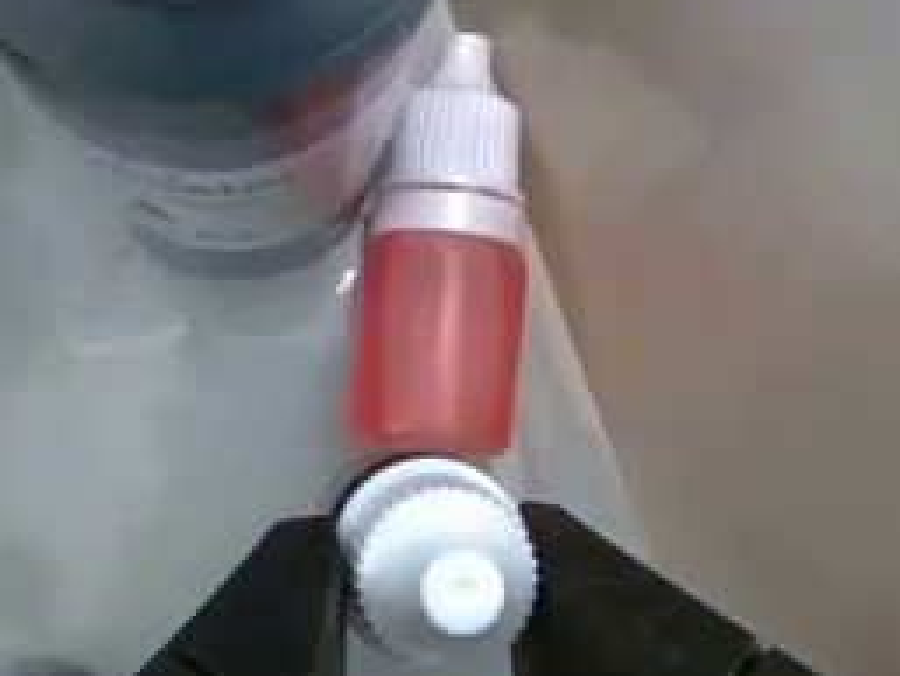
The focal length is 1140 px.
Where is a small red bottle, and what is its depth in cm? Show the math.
Pixel: (442, 250)
Endpoints: (367, 237), (524, 253)
Size in pixels = √((524 − 367)² + (253 − 237)²) = 158 px
Physical size ≈ 1.8 cm
Depth = focal length × physical size ÷ size in pixels = 1140 × 1.8 ÷ 158 = 13.0 cm
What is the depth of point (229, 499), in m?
0.141
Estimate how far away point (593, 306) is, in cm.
13.5
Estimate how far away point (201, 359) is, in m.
0.143
